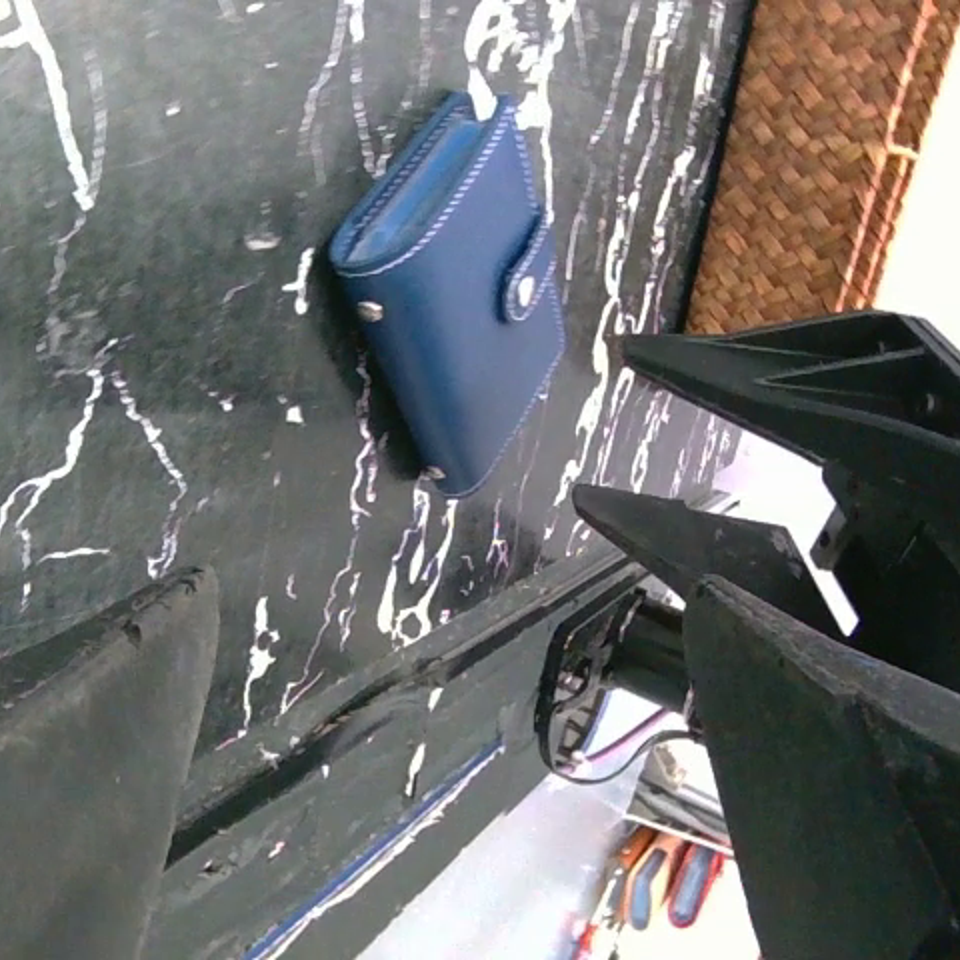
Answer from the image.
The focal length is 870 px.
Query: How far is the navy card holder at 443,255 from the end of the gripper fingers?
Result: 11.0 cm
